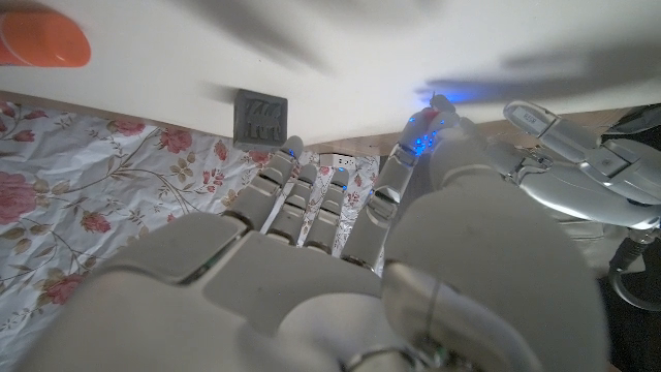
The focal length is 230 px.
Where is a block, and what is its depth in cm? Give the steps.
Location: (260, 109)
Edge pixels: (235, 119), (286, 122)
Span in the image = √((286 − 235)² + (122 − 119)²) = 51 px
Physical span ≈ 5.6 cm
Depth = focal length × physical span ÷ span in the image = 230 × 5.6 ÷ 51 = 25.3 cm
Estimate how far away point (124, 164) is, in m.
0.48
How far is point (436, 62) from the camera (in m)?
0.18
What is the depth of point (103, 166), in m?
0.46
